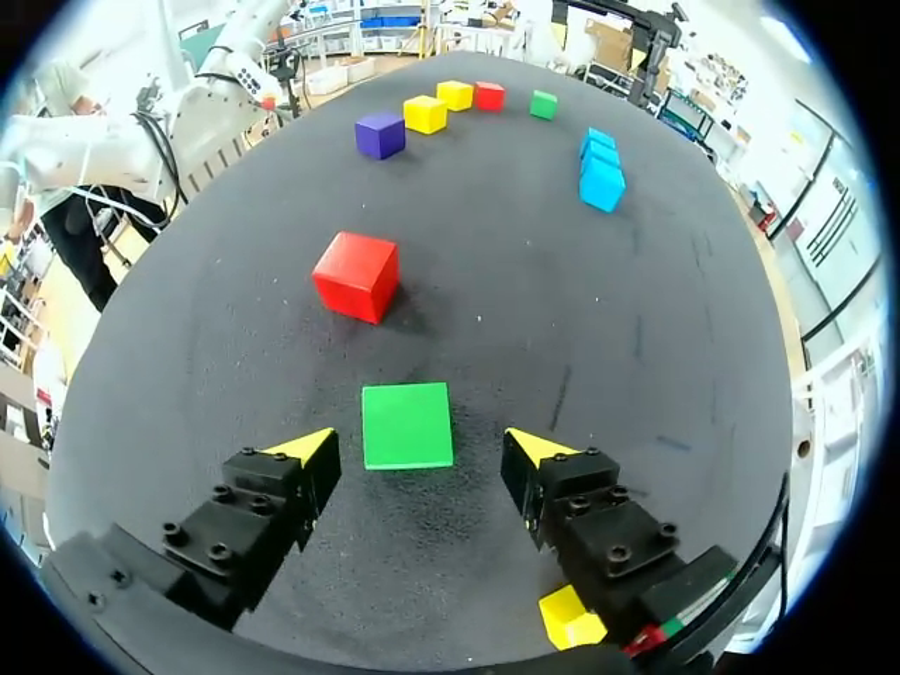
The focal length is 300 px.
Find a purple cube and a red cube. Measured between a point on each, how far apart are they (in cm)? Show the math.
Purple cube: pixel (380, 132), depth ≈ 19.2 cm
Red cube: pixel (357, 273), depth ≈ 12.4 cm
Gap in the image plane ≈ 12.7 cm
Depth gap = 19.2 − 12.4 = 6.8 cm
Total distance = √(gap in the image plane² + depth gap²) = √(12.7² + 6.8²) = 14.4 cm
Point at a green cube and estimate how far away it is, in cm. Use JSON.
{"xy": [404, 415], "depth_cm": 9.9}
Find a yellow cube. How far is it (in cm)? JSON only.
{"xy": [423, 111], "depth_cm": 21.8}
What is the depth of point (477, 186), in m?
0.202
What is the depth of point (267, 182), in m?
0.206
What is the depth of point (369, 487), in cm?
11.1
